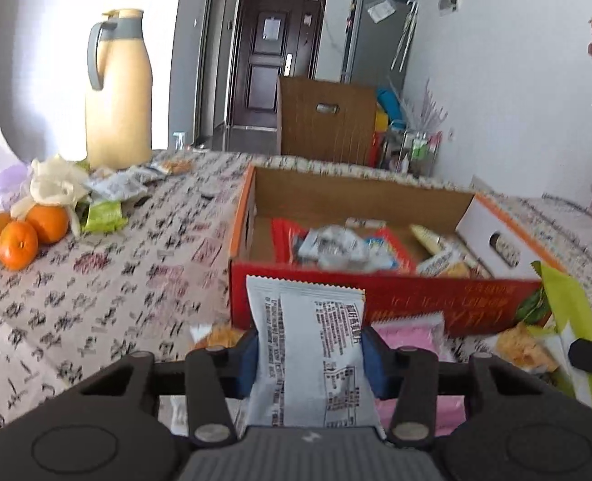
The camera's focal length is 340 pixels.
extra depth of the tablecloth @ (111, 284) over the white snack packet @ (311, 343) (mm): 160
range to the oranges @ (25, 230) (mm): 282
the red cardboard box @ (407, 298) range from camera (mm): 247
